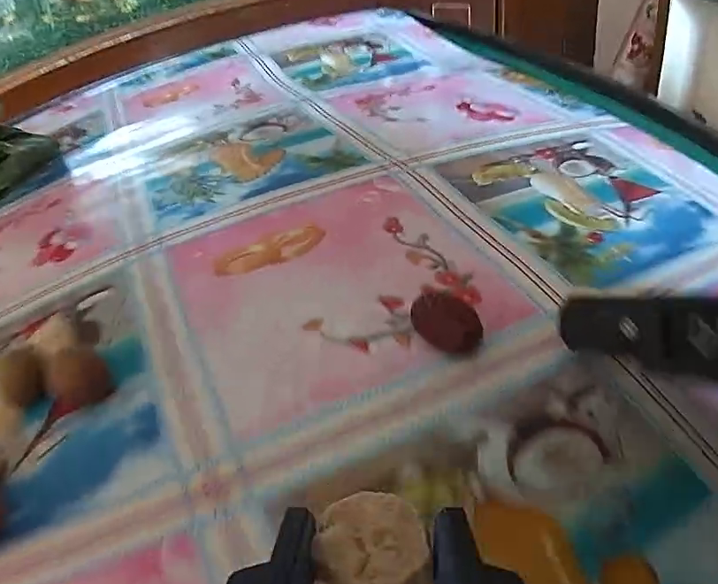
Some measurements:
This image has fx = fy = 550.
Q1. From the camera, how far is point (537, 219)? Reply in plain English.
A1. Relative to the camera, point (537, 219) sits at a depth of 24.8 cm.

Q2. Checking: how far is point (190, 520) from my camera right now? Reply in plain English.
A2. The image puts point (190, 520) at a depth of 14.3 cm.

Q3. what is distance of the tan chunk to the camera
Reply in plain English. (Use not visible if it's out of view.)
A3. The tan chunk is at a depth of 9.8 cm.

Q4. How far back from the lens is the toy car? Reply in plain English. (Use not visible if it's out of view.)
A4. not visible

